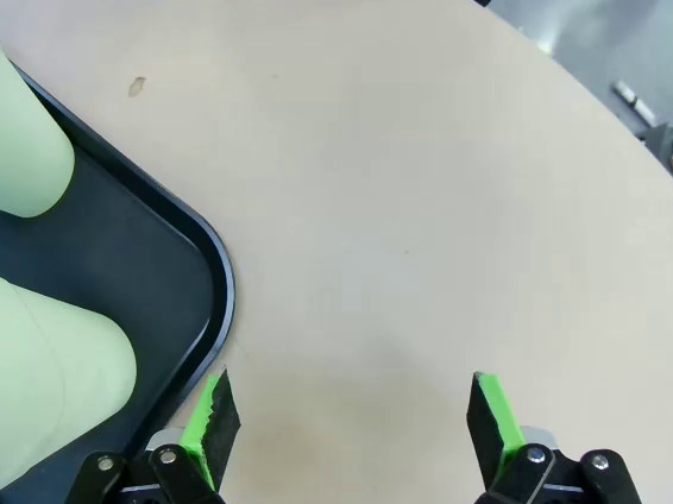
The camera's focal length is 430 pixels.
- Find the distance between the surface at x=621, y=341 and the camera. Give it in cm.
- 26.6 centimeters
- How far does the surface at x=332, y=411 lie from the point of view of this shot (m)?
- 0.238 meters
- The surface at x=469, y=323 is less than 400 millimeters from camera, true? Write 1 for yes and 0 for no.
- 1
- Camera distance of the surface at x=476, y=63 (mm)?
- 296 millimeters
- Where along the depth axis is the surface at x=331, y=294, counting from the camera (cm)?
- 25.2 centimeters
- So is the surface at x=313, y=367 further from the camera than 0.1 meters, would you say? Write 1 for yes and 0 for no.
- 1
